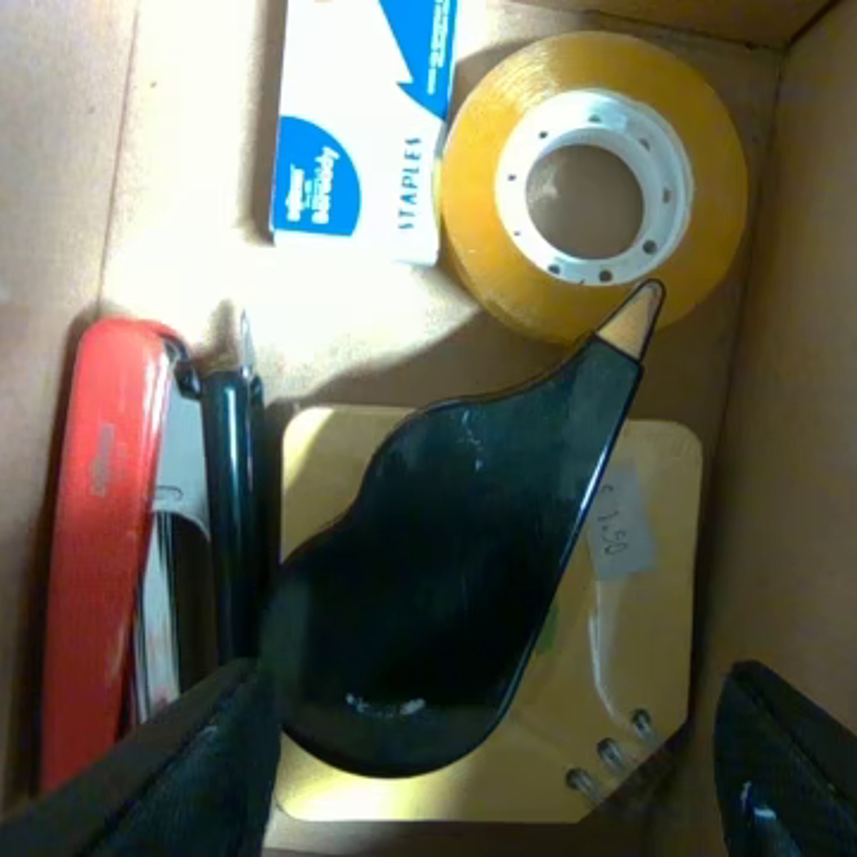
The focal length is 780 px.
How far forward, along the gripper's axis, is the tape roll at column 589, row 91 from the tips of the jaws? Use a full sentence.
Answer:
Along the gripper's pointing direction, the tape roll at column 589, row 91 lies ahead of the fingertips by 8.0 cm.
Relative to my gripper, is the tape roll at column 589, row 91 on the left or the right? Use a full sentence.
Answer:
To reach the tape roll at column 589, row 91, the hand has to go right.
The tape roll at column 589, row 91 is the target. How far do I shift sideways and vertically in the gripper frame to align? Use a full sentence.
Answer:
The alignment correction needed for the tape roll at column 589, row 91 in the tool frame is 1.8 cm to the right and 6.6 cm up.
